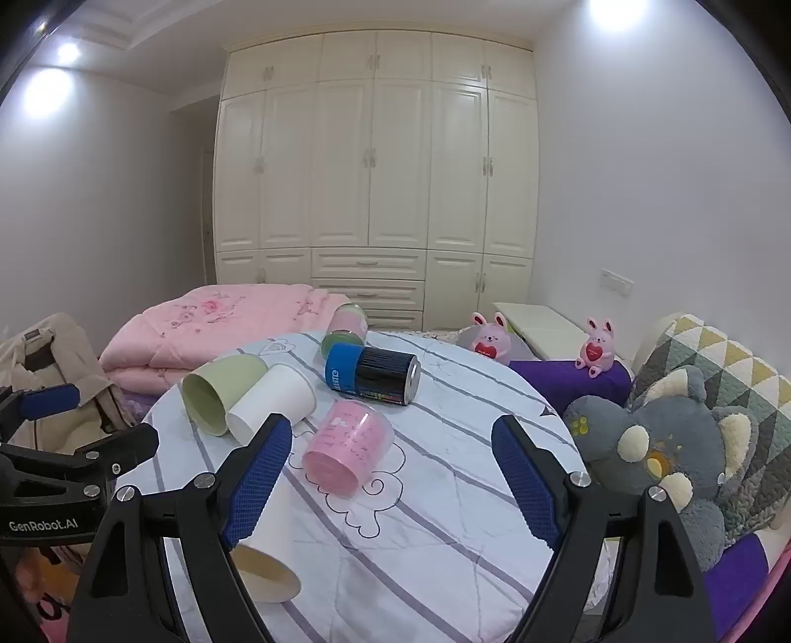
[request] If you average the pixel positions of the pink cup near <352, 438> and the green cup near <218, 385>, is the result to the right or left of the green cup near <218, 385>?
[reply] Right.
[request] With the camera looking straight north, which compass direction, west or east, leads from the green cup near <218, 385> toward the pink cup near <352, 438>?
[reply] East.
